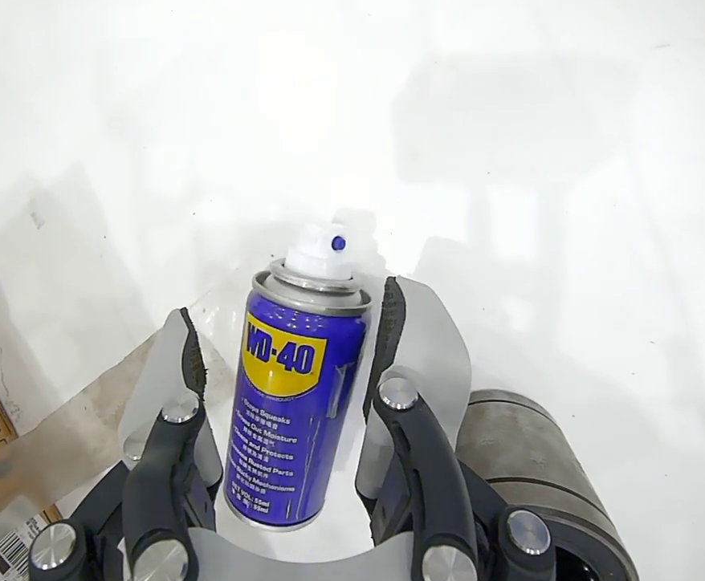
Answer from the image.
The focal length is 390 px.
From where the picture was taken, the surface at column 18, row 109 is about 18 cm away.
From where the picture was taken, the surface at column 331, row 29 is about 15 cm away.
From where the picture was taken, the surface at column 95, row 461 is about 21 cm away.
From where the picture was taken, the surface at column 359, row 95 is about 16 cm away.
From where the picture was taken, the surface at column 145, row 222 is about 18 cm away.
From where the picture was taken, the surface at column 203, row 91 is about 17 cm away.
